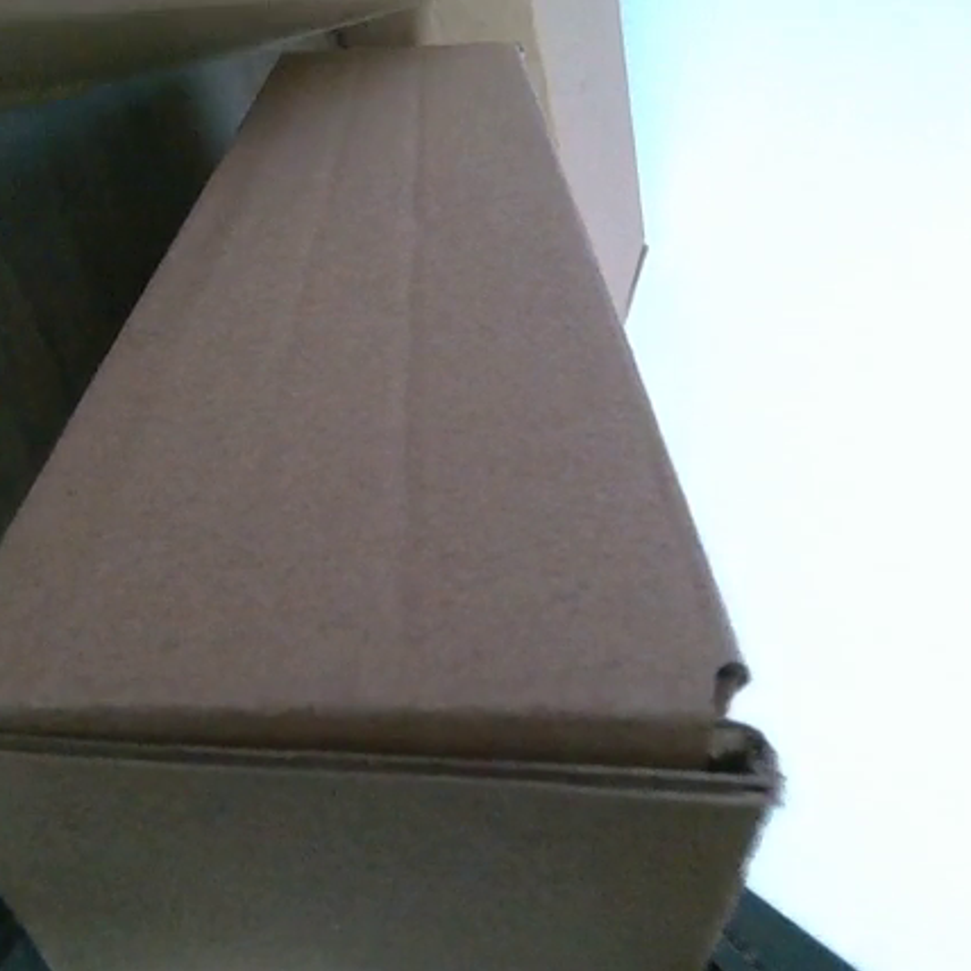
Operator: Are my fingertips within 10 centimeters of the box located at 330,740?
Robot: Yes
